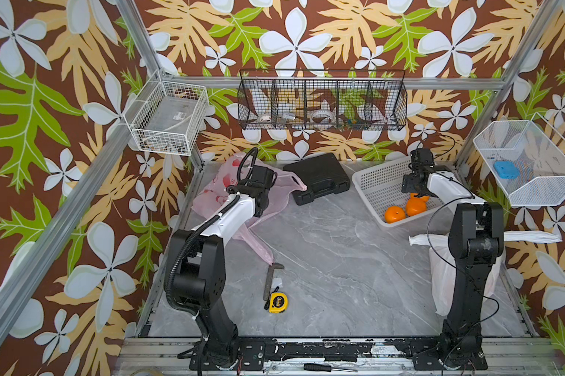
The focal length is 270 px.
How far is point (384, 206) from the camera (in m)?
1.075
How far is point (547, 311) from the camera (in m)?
0.787
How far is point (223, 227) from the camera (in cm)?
54.0
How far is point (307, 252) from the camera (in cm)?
96.1
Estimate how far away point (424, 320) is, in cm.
82.0
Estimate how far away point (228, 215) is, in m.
0.578
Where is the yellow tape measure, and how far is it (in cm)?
(278, 303), 82.3 cm
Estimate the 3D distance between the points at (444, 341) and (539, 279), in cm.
39.6
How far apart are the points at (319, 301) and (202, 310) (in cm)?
42.8
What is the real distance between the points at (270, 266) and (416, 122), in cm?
79.6
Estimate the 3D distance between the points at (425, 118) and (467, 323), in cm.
75.9
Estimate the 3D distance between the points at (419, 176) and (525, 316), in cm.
58.4
